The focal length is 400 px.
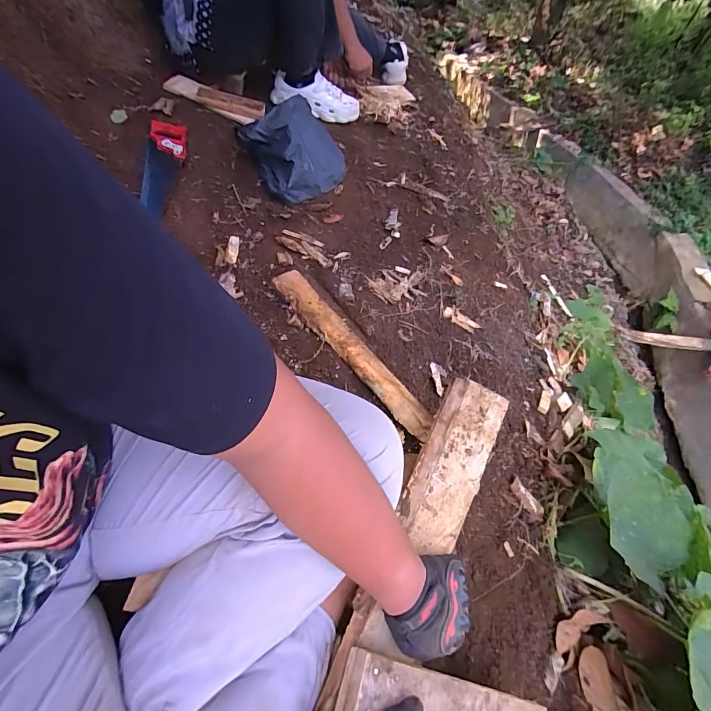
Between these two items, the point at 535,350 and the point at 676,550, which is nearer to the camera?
the point at 676,550

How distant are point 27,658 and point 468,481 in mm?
490

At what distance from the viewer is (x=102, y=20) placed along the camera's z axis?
115.0 cm

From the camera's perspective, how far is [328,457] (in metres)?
0.321

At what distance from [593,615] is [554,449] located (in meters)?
0.309

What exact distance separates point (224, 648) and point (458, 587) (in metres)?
0.252

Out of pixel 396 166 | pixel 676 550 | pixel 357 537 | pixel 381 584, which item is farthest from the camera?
pixel 396 166

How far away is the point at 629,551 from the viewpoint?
680mm

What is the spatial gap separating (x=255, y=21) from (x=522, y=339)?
1158 millimetres

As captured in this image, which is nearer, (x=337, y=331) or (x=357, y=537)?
(x=357, y=537)

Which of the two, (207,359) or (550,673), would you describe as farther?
(550,673)

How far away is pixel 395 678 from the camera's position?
0.416 m

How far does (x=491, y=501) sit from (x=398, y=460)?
35.0cm

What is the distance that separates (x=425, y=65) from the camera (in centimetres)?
221.5

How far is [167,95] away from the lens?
1154mm

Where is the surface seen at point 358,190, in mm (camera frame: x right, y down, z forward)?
(8, -465, 1113)

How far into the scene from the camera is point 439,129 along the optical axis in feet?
5.052

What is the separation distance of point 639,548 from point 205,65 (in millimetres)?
1574

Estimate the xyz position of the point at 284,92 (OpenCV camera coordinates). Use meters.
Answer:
(-0.223, -0.827, 1.243)

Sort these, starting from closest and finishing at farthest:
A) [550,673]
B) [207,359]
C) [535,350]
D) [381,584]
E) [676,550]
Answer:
[207,359]
[381,584]
[550,673]
[676,550]
[535,350]

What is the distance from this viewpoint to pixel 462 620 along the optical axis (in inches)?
17.31

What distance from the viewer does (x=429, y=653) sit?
428mm

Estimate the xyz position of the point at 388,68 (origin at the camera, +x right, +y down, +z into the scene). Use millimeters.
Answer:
(130, -1119, 1544)
